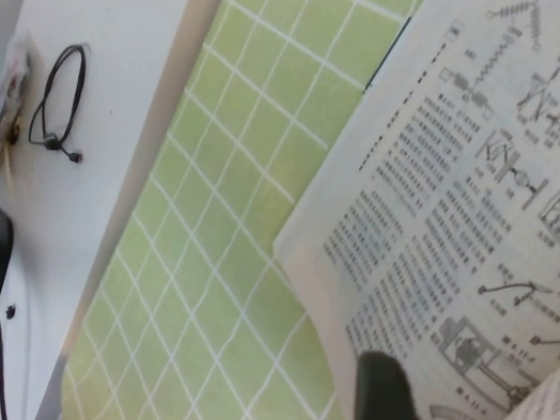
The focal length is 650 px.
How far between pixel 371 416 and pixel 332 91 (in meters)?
0.335

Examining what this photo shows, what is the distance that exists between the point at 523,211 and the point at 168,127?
0.437 metres

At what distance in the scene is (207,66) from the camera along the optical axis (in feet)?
1.775

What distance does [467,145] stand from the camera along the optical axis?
0.296 meters

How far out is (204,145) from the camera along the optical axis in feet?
1.701

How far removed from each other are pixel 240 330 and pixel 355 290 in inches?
4.73

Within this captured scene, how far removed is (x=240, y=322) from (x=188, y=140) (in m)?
0.181

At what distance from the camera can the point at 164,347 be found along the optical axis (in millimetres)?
499

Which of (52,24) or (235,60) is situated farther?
(52,24)

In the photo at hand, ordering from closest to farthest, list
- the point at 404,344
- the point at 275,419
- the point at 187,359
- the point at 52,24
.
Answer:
the point at 404,344 → the point at 275,419 → the point at 187,359 → the point at 52,24

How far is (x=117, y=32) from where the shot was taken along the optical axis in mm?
730

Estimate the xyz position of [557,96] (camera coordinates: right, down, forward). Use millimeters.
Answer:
(106, -43, 256)

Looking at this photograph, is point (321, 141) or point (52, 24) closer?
point (321, 141)

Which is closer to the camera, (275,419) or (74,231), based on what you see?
(275,419)

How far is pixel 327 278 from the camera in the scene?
0.359 meters

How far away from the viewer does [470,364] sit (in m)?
0.252

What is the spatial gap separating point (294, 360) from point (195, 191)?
0.187 metres

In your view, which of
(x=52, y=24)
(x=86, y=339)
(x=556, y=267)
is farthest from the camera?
(x=52, y=24)

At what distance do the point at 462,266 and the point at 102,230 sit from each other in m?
0.456

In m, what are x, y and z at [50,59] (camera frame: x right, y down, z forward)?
(-0.321, -0.211, 0.907)

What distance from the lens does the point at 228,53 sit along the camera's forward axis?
52.0 cm

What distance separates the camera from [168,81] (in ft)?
2.006

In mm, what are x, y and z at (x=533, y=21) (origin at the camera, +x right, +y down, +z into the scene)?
(109, -81, 287)
